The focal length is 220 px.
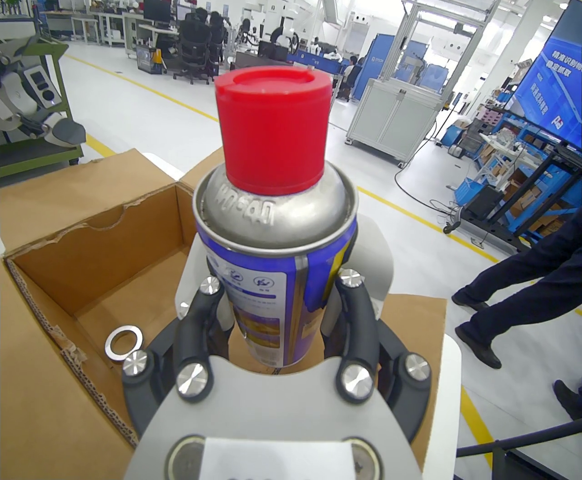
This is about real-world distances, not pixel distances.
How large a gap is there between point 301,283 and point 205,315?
0.120 ft

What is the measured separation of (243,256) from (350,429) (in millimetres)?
55

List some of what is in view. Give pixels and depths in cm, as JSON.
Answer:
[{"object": "can", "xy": [277, 219], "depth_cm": 7.1}]

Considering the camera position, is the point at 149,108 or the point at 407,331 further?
the point at 149,108

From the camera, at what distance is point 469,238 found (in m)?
2.000

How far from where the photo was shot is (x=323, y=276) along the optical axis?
8.4 cm

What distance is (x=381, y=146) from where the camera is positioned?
2.999 metres

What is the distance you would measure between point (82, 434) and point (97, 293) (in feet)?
0.845

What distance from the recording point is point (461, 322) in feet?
3.934

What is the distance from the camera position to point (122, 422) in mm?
152

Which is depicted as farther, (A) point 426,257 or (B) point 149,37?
(B) point 149,37

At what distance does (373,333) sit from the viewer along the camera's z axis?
0.070 metres

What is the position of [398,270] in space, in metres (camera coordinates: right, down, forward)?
(0.768, 0.270, 1.425)

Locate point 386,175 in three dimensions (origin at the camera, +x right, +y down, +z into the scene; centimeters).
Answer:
(125.8, -66.8, 262.5)

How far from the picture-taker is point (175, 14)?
3080 millimetres

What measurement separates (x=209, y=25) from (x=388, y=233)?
13.215 ft

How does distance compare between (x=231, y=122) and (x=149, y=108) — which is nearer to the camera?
(x=231, y=122)

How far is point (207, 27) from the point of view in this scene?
3.038 metres
